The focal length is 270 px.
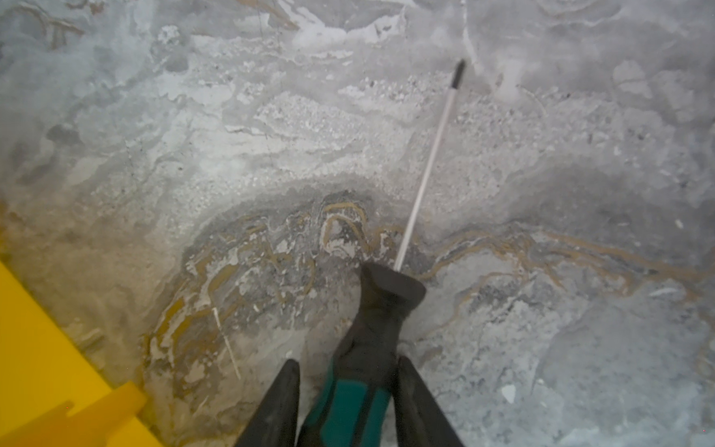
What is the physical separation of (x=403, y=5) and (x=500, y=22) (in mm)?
39

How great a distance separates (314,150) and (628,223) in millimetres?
121

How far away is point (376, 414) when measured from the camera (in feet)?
0.255

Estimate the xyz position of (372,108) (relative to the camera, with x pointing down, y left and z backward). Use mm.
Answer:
(-43, -6, -108)

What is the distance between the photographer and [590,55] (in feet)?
0.355

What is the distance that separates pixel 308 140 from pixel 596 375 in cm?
13.4

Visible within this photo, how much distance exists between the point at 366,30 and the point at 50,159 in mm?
141

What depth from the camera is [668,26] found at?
0.108 m

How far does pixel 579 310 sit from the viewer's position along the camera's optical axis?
0.103m

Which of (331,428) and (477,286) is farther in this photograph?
(477,286)

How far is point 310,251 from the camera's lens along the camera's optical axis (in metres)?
0.106

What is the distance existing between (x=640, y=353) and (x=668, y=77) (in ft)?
0.320

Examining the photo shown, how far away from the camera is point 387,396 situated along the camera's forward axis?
82 millimetres

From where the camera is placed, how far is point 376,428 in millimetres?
77

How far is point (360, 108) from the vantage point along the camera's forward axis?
0.108 m

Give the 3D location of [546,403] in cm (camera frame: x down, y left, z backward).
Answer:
(6.0, -6.8, -10.1)

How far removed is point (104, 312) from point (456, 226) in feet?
0.464

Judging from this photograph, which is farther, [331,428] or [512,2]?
[512,2]

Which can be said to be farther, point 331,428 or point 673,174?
point 673,174

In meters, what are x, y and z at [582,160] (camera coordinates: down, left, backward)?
(-0.023, -0.085, -0.106)

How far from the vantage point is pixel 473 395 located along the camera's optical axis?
0.102 meters
